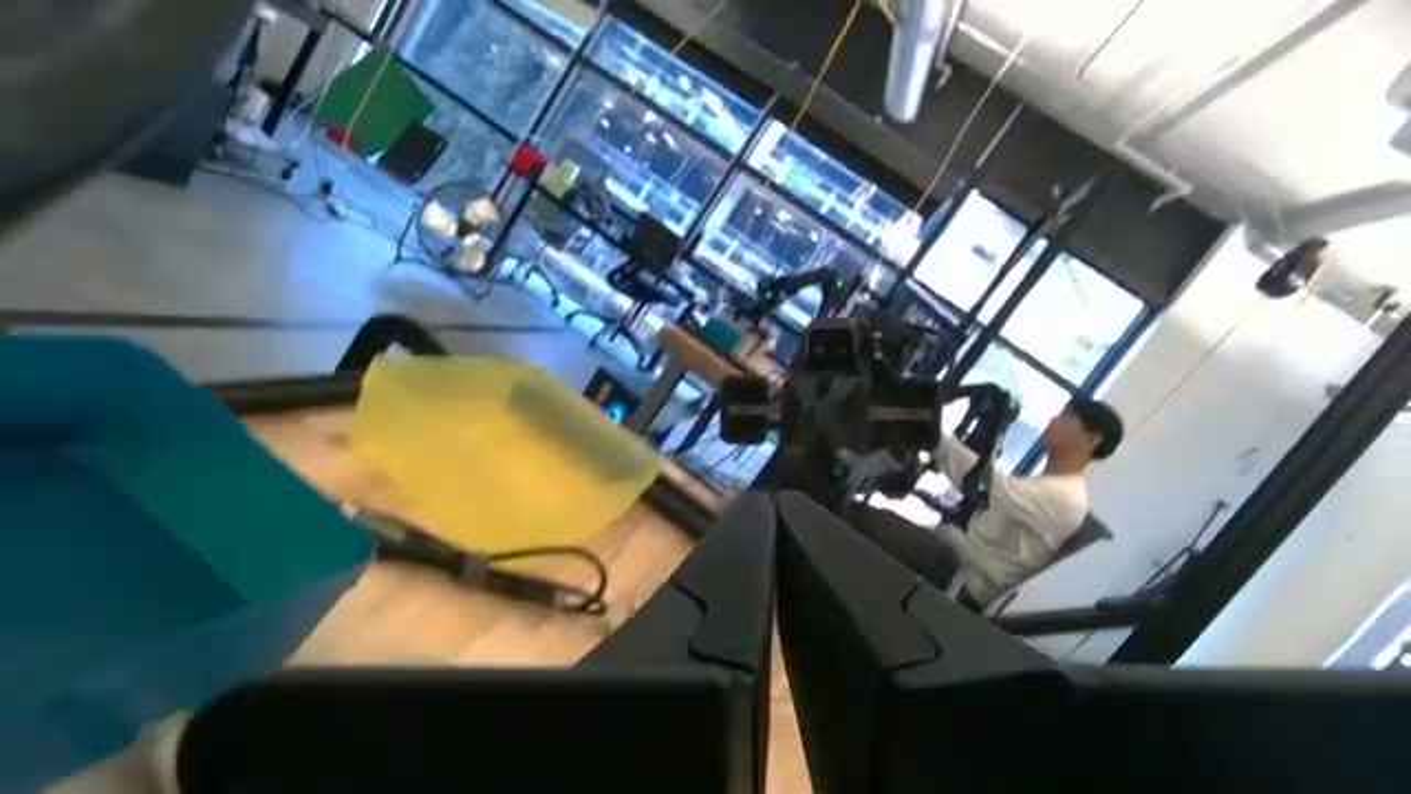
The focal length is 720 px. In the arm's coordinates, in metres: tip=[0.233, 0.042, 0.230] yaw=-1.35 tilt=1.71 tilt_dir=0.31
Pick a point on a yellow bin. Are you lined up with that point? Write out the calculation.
Yellow bin: pixel (497, 481)
Where the gripper would land if lowered straight down: below the picture
Error right in the picture ≈ -0.084 m
Error up in the picture ≈ 0.381 m
Picture right, in the arm's axes = (cos(yaw), sin(yaw)) = (cos(-1.35), sin(-1.35)) = (0.219, -0.976)
Picture up, in the arm's axes = (-sin(yaw), cos(yaw)) = (0.976, 0.219)
Move = error right × picture right + error up × picture up = -0.084 × (0.219, -0.976) + 0.381 × (0.976, 0.219) = (0.353, 0.165) m
Target = tip + move = (0.233, 0.042) + (0.353, 0.165) = (0.586, 0.207) m
Length of the move = √(0.353² + 0.165²) = 0.390 m
Lined up (within 0.02 m)? 0.390 ≥ 0.02, so no
